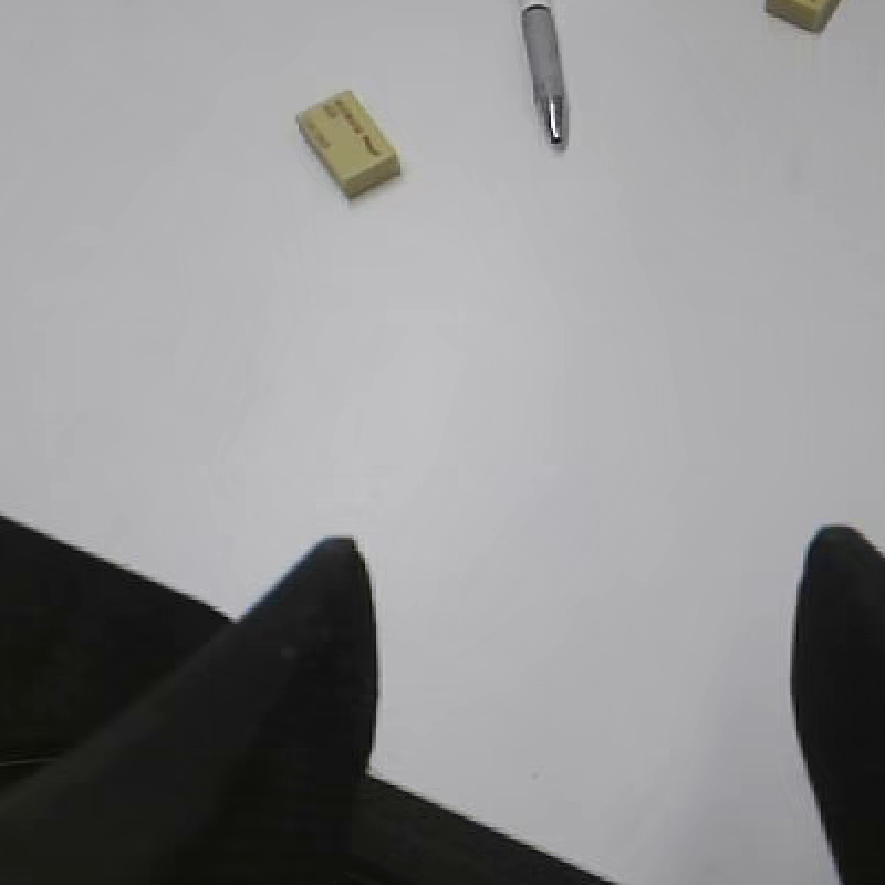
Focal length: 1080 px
The gripper must shift which way to line up with the eraser @ (341, 131), left or right?
left
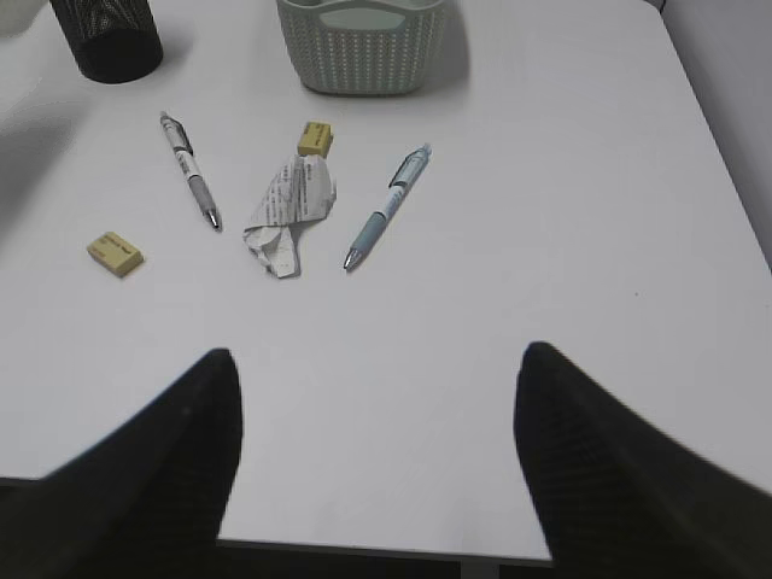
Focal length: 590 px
The gripper must shift which way to line up with the paper @ (302, 192), left or right?
left
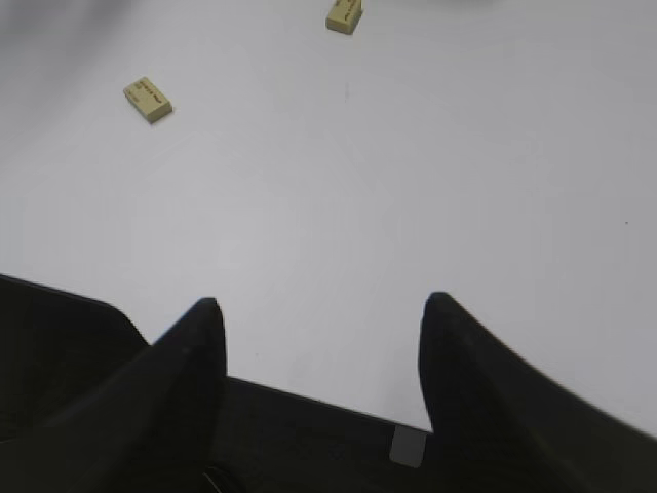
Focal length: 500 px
The gripper must shift which way to line up with the eraser @ (147, 98), left or right?
left
